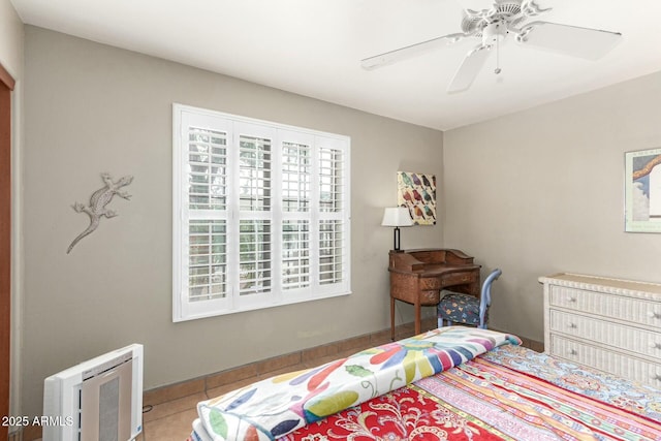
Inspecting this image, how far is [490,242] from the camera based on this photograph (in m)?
3.75

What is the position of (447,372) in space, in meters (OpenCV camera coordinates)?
(0.52, 0.67, 1.45)

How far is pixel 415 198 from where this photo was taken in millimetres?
3920

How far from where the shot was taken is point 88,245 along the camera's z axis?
6.95 ft

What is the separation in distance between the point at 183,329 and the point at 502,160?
355 cm

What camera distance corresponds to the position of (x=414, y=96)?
3115mm

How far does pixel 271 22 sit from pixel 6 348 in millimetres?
2349

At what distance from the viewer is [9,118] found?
5.98ft

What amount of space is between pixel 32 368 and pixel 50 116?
59.9 inches

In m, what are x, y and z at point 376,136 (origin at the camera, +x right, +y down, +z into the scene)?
(0.50, -0.92, 3.61)

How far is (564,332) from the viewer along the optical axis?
9.02 feet

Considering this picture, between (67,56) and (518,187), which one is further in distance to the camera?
(518,187)

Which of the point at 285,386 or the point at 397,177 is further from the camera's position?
the point at 397,177

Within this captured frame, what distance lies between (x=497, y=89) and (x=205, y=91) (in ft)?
8.24

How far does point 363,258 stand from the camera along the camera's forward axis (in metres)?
3.47

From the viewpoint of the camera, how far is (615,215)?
2.83 m

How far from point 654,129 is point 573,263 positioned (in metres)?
1.26

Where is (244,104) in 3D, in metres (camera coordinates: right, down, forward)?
(-0.72, -0.96, 2.73)

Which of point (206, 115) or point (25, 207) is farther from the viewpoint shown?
point (206, 115)

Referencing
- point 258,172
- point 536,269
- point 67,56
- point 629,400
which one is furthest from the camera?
point 536,269

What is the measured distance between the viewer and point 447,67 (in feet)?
8.24

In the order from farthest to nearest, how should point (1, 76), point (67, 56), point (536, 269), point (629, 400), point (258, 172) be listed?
point (536, 269)
point (258, 172)
point (67, 56)
point (1, 76)
point (629, 400)

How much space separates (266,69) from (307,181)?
995 millimetres
